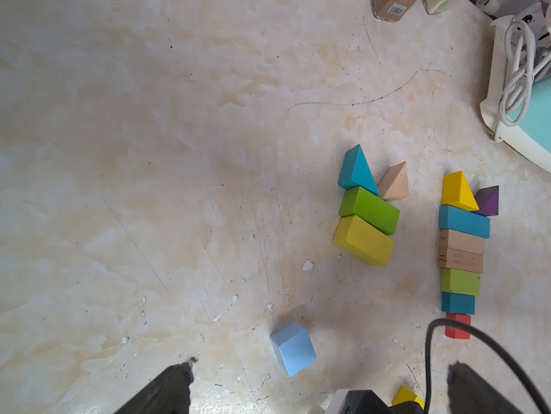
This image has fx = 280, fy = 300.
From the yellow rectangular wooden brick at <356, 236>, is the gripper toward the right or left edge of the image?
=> Left
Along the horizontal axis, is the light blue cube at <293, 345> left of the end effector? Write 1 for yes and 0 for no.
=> 1
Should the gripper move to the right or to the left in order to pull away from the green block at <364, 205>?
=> Left
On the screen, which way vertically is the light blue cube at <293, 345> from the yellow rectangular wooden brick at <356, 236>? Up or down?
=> Down
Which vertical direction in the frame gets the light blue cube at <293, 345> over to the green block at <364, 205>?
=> Up
